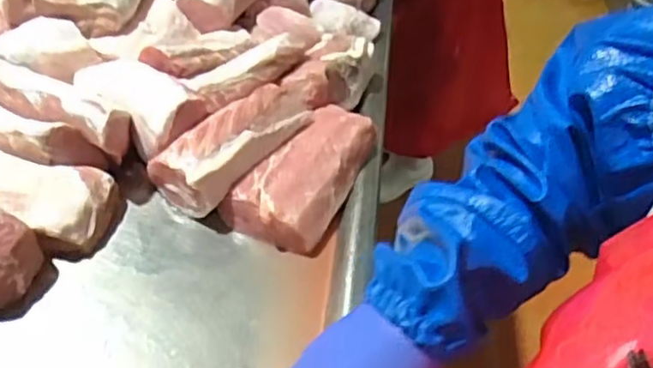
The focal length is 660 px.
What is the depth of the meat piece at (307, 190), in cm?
80.9
